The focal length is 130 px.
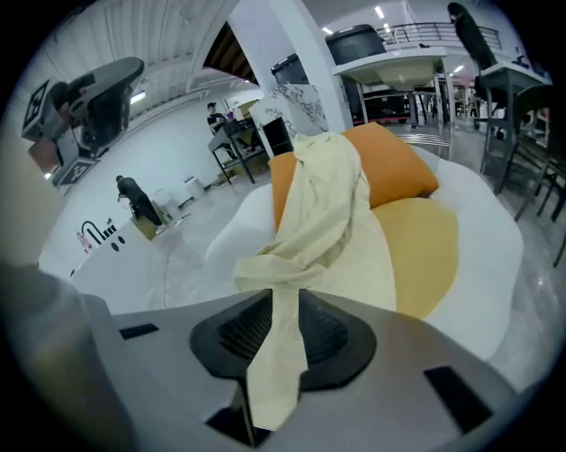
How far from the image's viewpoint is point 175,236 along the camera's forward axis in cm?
145.8

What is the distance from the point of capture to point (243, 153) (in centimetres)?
205.9

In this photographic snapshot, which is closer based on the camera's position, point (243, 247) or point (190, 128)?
point (243, 247)

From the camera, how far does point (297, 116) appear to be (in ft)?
2.652

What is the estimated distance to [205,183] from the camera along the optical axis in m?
3.413

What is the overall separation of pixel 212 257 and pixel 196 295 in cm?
48.7

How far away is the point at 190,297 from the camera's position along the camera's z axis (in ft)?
1.862

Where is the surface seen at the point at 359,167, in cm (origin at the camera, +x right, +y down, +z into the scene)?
(19.5, -14.9, 30.8)

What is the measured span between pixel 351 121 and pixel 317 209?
1336 millimetres

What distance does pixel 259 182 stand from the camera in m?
1.773

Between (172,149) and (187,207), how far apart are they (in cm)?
168.9

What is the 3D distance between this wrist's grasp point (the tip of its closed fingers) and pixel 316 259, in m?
0.153

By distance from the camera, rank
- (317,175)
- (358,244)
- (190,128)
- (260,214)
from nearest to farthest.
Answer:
(358,244) < (317,175) < (260,214) < (190,128)

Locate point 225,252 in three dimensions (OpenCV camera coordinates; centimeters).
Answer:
(-14.9, 7.2, 31.1)

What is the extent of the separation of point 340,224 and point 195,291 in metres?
0.781

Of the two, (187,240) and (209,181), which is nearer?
(187,240)

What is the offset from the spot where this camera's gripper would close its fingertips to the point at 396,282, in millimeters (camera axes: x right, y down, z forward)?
(183, 42, 56)

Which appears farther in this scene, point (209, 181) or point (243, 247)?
point (209, 181)

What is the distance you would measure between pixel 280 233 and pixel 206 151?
13.813 ft

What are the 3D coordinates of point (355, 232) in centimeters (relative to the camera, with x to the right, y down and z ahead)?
(14.9, 2.0, 26.4)

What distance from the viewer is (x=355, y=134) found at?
0.379 metres

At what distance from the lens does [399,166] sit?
0.279m

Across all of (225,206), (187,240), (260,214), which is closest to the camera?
(260,214)

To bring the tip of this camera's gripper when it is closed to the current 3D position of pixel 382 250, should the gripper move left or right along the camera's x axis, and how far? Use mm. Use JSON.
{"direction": "right", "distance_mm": 184}

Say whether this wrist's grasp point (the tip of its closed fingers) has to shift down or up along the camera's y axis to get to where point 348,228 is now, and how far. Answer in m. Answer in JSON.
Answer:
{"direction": "up", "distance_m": 0.043}

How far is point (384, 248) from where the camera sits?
0.685 ft

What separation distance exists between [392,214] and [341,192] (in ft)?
0.431
